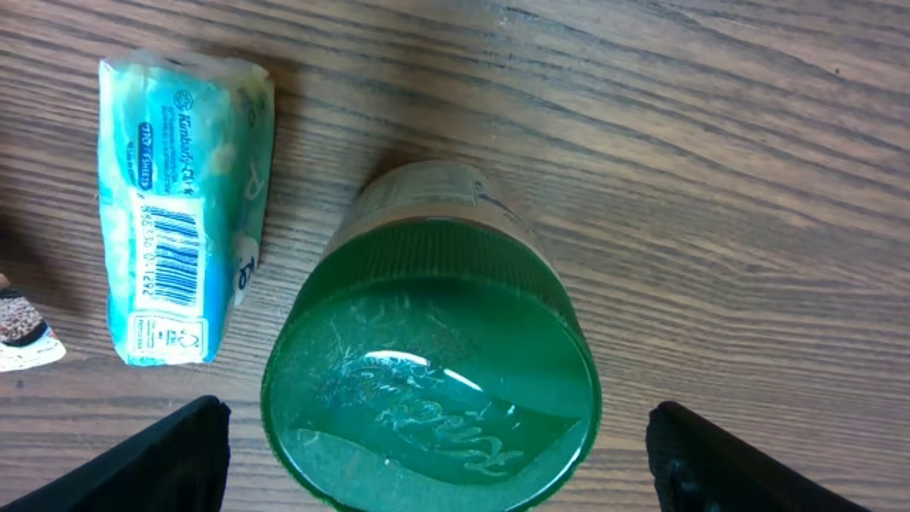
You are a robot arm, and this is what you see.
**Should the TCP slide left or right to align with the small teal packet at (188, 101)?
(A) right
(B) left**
(B)

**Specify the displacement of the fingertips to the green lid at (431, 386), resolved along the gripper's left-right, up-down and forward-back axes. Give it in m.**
0.003 metres to the left, then 0.013 metres up, then 0.004 metres back

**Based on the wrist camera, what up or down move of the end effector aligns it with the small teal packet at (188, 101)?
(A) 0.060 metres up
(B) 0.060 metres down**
(A)

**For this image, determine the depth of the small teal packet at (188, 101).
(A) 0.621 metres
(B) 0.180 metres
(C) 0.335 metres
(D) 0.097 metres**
(D)

